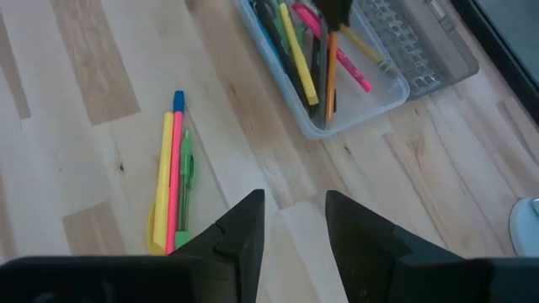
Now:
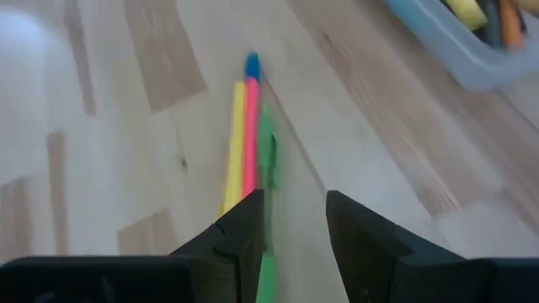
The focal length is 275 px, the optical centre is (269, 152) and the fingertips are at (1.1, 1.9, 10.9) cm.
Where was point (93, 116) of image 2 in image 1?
[27, 121]
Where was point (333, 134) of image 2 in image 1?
[230, 155]
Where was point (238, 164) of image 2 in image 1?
[167, 172]
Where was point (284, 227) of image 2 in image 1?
[195, 214]
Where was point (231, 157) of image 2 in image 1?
[160, 167]
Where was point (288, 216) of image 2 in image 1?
[198, 207]
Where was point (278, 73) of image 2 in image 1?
[196, 107]
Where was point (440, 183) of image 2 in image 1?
[286, 191]
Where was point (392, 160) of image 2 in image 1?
[262, 175]
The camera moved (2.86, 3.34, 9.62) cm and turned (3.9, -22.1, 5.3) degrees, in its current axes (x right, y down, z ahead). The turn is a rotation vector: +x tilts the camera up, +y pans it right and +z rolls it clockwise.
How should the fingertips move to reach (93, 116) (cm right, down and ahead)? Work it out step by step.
In image 1: (27, 121)
Lens distortion: small
Corrected for the turn = (27, 121) rotated by (-3.9, 22.1, -5.3) degrees = (173, 158)
Shift in x = 173 - 93 = 80 px
Pixels from centre = 173 - 269 = -96 px
Depth = (focal length * move right - pixels from centre * move ahead) / shift = (275 * 2.86 - (-96) * 9.62) / 80 = (786.5 - (-923.52)) / 80 = 1710.02 / 80 = 21.4 cm
Right of the camera ~ -13.9 cm
Down from the camera ~ -2.8 cm
From the fingertips = (right, down, depth) - fingertips = (-13.9, -2.8, 21.4) - (1.1, 1.9, 10.9) = (-15.0, -4.7, 10.5) cm
Between the fingers? no
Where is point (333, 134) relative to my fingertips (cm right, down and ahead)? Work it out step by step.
In image 1: (230, 155)
Lens distortion: small
Corrected for the turn = (230, 155) rotated by (-3.9, 22.1, -5.3) degrees = (339, 173)
Shift in y = 173 - 134 = 39 px
Pixels from centre = 173 - 152 = 21 px
Depth = (focal length * move down - pixels from centre * move ahead) / shift = (275 * 3.34 - 21 * 9.62) / 39 = (918.5 - 202.02) / 39 = 716.48 / 39 = 18.4 cm
Right of the camera = (x - centre x) * depth / focal length = (333 - 269) * 18.4 / 275 = 4.3 cm
Down from the camera = (y - centre y) * depth / focal length = (134 - 152) * 18.4 / 275 = -1.2 cm
From the fingertips = (right, down, depth) - fingertips = (4.3, -1.2, 18.4) - (1.1, 1.9, 10.9) = (3.2, -3.1, 7.5) cm
Between the fingers? no
